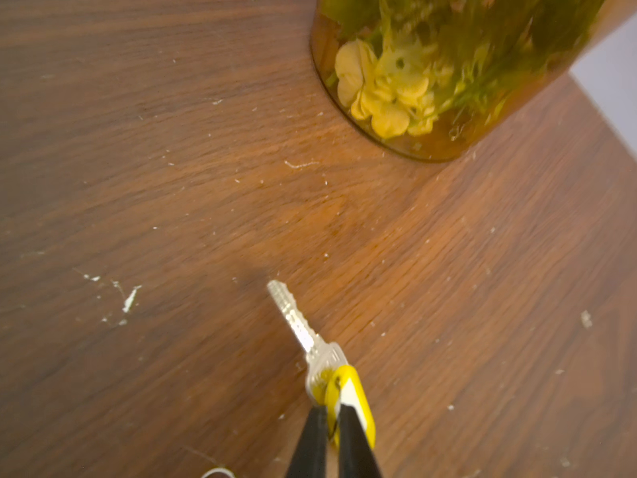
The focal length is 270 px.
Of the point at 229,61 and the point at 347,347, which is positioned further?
the point at 229,61

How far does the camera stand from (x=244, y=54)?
0.530 ft

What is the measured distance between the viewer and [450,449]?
0.121 meters

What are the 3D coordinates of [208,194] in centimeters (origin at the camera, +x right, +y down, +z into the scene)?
(-5.1, -1.9, 12.7)

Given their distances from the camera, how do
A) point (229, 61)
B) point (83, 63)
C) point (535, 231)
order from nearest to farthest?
point (83, 63)
point (229, 61)
point (535, 231)

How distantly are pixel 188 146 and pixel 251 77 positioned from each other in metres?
0.057

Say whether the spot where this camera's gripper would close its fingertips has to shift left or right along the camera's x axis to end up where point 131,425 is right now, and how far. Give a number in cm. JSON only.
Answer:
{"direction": "left", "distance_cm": 6.8}

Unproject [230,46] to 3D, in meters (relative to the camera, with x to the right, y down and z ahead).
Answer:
(-0.050, -0.103, 0.160)

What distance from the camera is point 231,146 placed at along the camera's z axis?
139mm

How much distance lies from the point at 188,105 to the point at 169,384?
0.393 ft

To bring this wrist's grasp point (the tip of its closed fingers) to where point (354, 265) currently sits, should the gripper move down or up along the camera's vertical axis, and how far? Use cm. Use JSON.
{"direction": "up", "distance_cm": 4.2}

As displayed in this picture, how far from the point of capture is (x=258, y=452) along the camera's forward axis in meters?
0.099

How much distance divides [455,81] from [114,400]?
19.6cm

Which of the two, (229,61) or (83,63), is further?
(229,61)

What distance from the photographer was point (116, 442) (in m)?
0.088

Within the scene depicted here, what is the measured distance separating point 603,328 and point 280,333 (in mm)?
232

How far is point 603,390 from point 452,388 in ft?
0.404

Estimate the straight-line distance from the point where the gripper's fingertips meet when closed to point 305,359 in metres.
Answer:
0.025

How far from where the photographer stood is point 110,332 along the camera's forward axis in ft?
0.323

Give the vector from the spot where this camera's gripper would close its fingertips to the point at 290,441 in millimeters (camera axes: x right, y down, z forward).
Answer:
(-14, 19, 10)

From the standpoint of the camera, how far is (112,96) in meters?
0.129

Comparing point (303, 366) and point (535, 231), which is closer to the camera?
point (303, 366)

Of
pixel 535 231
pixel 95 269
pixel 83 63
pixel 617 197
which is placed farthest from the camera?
pixel 617 197

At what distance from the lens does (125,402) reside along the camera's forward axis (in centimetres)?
9.3

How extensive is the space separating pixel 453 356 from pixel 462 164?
12.4 centimetres

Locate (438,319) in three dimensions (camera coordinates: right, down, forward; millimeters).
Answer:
(66, 42, 143)

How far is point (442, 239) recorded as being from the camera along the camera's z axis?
0.532 feet
